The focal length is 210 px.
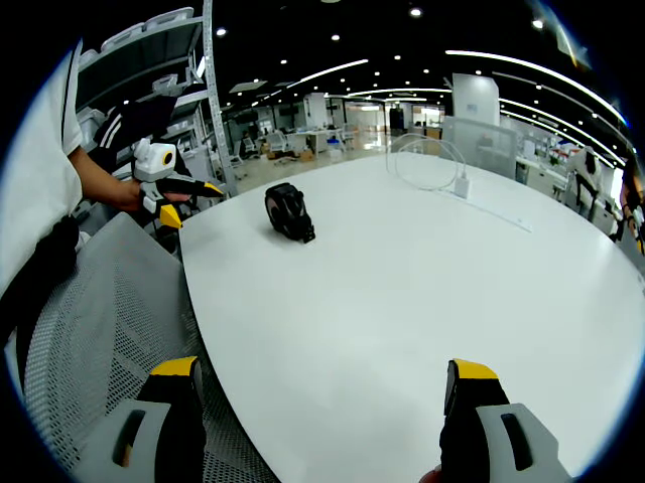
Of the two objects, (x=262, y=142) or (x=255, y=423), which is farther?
(x=262, y=142)

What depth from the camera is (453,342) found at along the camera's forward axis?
0.167 meters

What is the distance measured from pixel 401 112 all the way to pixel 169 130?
550.8cm

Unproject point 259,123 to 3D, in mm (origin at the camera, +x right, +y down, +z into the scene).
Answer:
(-1755, -3518, 4640)

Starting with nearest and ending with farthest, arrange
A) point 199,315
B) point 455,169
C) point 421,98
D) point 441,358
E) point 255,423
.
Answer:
1. point 255,423
2. point 441,358
3. point 199,315
4. point 455,169
5. point 421,98

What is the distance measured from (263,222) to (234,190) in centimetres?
79.7

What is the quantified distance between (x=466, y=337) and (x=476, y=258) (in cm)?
14.6

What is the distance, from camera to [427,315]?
0.199 m

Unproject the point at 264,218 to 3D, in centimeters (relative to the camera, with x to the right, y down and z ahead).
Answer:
(-12.8, -7.8, 42.7)

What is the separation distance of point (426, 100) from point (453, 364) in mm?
6698

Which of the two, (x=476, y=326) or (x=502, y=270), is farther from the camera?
(x=502, y=270)

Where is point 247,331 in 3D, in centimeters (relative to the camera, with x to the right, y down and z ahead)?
(-8.3, 8.0, 20.6)

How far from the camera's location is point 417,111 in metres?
4.512

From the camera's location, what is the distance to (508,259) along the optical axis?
24.6cm

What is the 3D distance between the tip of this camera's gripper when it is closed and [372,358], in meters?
0.065

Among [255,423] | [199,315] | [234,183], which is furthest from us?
[234,183]

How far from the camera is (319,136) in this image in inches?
170.45

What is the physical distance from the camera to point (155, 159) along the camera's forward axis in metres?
0.245

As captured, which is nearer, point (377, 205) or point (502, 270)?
point (502, 270)

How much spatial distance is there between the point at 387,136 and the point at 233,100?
13.723 ft

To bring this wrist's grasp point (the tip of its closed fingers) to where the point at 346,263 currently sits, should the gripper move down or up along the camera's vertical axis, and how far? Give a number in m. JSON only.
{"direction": "up", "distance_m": 0.053}

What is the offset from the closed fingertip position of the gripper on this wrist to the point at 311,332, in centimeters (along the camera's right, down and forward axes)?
(-1.8, 1.3, 7.5)

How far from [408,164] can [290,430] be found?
82.8 cm

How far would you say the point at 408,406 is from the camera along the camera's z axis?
129 millimetres

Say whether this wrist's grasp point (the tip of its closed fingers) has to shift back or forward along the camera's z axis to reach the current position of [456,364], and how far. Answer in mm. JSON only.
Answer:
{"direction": "back", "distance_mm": 40}

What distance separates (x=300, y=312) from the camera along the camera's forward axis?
0.732 ft

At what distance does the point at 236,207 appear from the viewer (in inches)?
20.37
